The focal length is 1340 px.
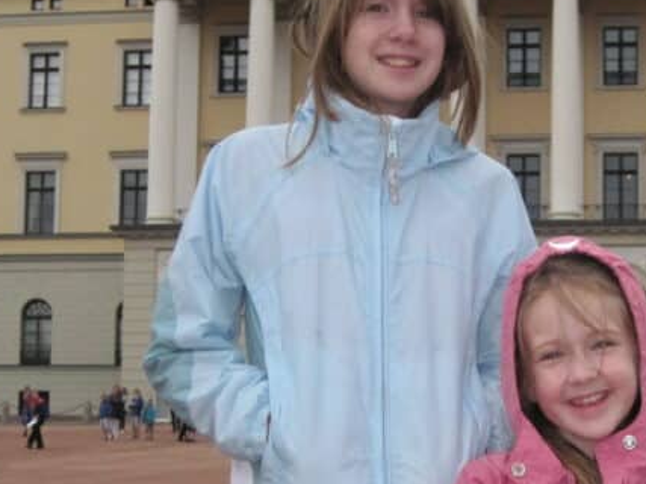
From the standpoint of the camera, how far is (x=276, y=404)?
2934 mm

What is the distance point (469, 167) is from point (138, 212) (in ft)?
155

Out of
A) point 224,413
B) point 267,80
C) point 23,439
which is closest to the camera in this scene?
point 224,413

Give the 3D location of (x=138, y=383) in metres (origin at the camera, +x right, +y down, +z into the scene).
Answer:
(-6.12, 4.75, 45.62)

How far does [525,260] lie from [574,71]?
4091 cm

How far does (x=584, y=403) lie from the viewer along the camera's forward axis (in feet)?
9.76

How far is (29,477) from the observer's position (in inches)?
902

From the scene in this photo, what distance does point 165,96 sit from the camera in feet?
150

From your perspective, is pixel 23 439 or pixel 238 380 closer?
pixel 238 380

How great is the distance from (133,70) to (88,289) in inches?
323

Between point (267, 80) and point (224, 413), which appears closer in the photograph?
point (224, 413)

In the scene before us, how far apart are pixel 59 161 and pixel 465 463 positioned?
49.1 metres

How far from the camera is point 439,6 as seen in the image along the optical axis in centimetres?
317

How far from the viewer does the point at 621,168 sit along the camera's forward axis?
4539 cm

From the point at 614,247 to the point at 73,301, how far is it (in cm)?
2004

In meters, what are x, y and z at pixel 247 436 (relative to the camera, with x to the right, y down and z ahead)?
(-0.16, 0.42, 2.90)

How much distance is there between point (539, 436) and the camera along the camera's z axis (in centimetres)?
289

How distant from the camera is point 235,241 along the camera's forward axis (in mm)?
3133

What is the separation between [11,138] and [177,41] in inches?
335

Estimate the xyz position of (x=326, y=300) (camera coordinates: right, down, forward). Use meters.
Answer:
(0.01, 0.13, 3.00)

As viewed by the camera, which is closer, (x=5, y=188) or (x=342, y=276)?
(x=342, y=276)

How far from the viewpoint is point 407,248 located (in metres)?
3.06

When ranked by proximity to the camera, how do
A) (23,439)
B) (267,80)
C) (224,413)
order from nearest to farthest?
1. (224,413)
2. (23,439)
3. (267,80)
